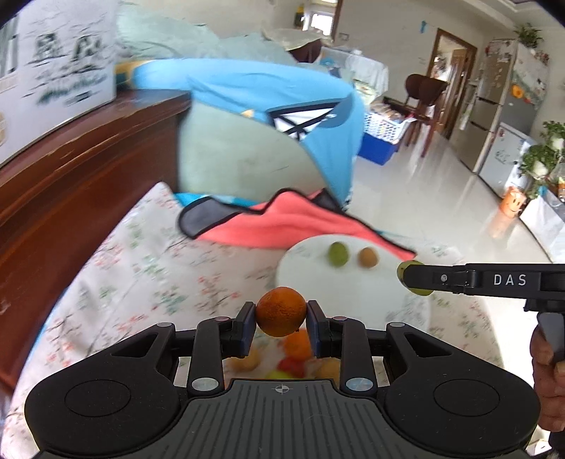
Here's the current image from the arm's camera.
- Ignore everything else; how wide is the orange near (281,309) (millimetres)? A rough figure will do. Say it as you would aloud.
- twenty-nine millimetres
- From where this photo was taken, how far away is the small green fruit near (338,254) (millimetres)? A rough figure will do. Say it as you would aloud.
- three hundred forty-five millimetres
